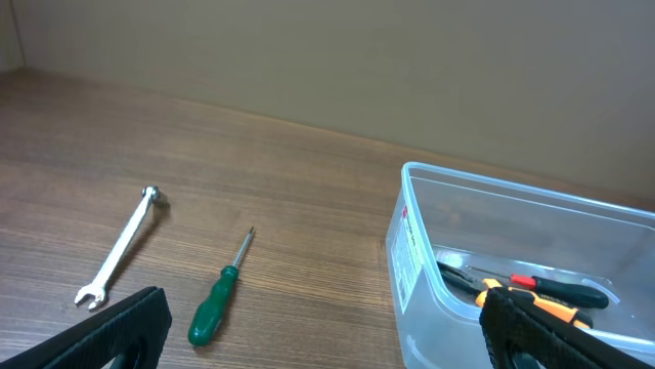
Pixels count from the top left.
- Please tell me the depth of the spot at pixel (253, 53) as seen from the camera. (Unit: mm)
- around 555 millimeters
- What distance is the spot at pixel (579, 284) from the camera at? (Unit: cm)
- around 39.0 centimeters
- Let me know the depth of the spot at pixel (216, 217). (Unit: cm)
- around 35.9 centimeters
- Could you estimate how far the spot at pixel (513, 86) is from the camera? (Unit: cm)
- around 55.9 centimeters
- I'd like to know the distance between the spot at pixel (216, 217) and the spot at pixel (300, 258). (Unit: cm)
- around 10.3 centimeters
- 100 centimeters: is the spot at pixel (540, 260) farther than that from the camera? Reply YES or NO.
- NO
